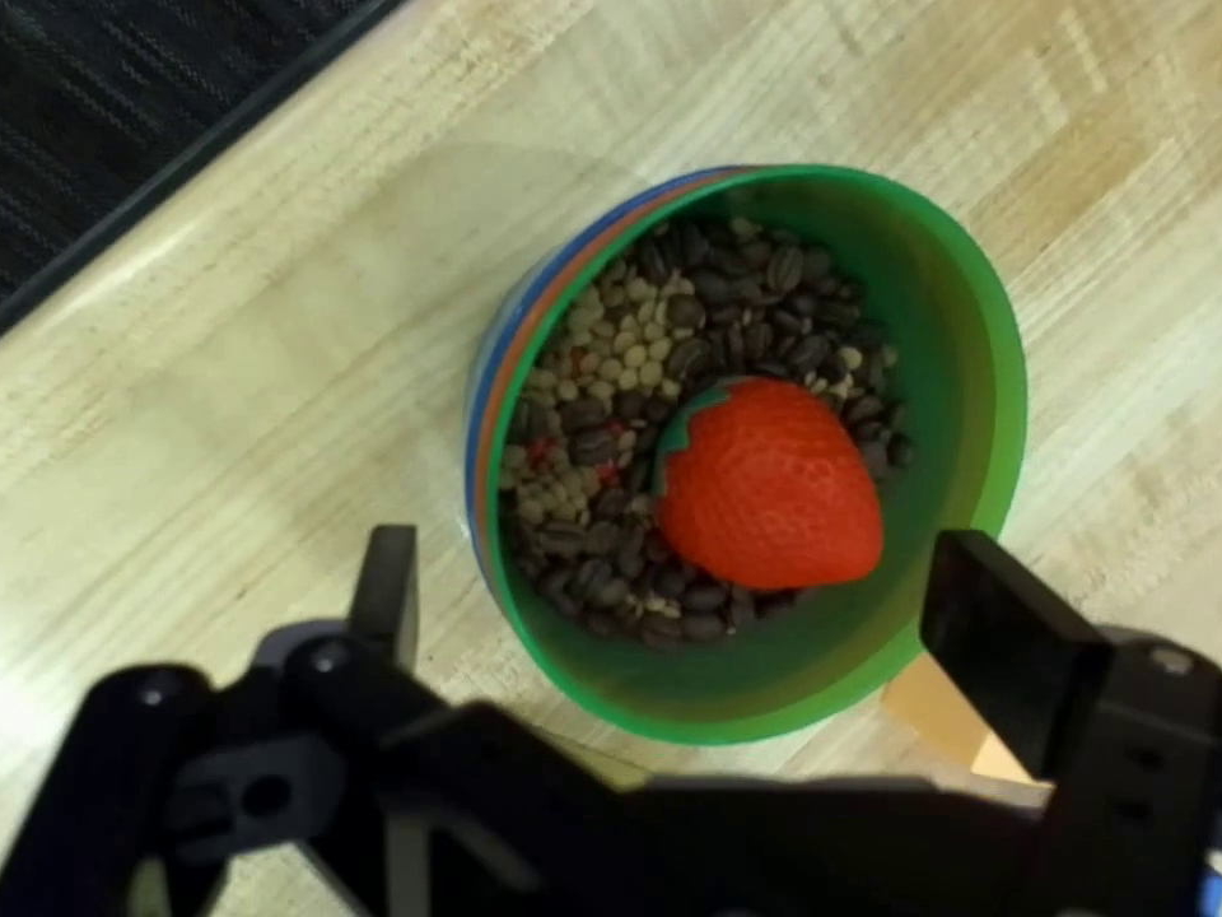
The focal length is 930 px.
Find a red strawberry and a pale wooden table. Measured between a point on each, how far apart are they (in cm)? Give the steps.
Red strawberry: pixel (768, 490), depth ≈ 18.6 cm
Pale wooden table: pixel (260, 320), depth ≈ 20.9 cm
Difference in the image plane ≈ 11.3 cm
Depth difference = 20.9 − 18.6 = 2.3 cm
Straight-line distance = √(difference in the image plane² + depth difference²) = √(11.3² + 2.3²) = 11.5 cm
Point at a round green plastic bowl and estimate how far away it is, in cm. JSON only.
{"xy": [942, 343], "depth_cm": 21.5}
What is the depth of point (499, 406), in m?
0.178
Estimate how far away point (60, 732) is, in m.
0.221
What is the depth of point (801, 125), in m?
0.234
